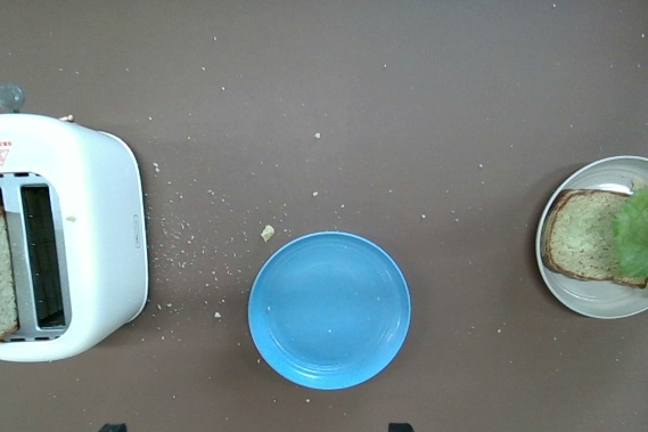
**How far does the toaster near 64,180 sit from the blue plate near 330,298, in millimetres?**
323 mm

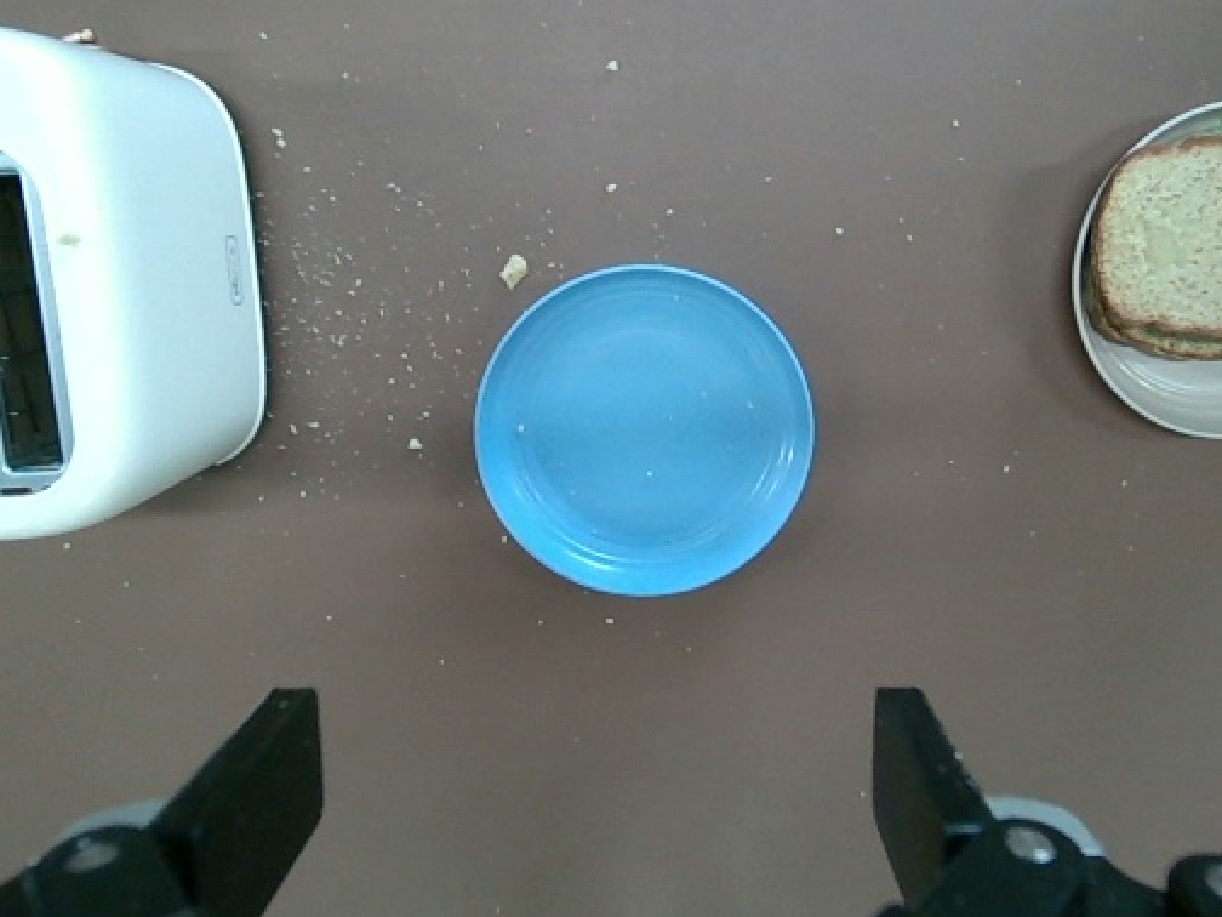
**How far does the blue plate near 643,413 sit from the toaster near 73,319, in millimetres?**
297 mm

